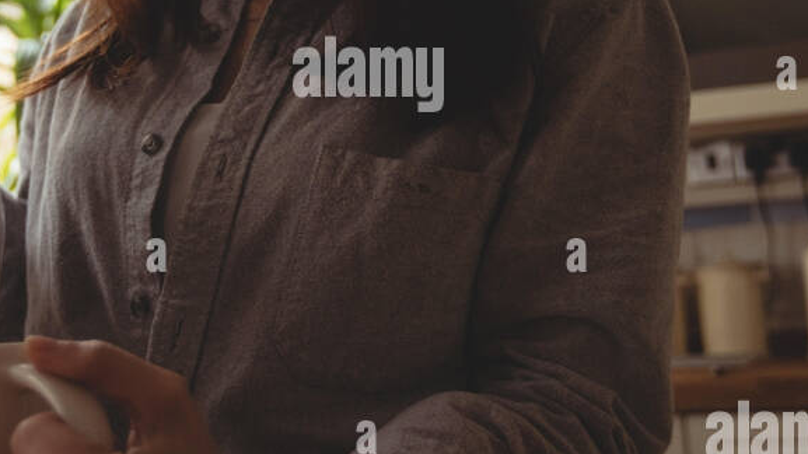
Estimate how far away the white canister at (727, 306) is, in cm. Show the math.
Opposite edges: (731, 262), (731, 362)
Physical size ≈ 18.2 cm
Size in the image = 362 - 262 = 100 px
Focal length ≈ 1090 px
Depth = focal length · physical size / size in the image = 1090 · 18.2 / 100 = 198.4 cm
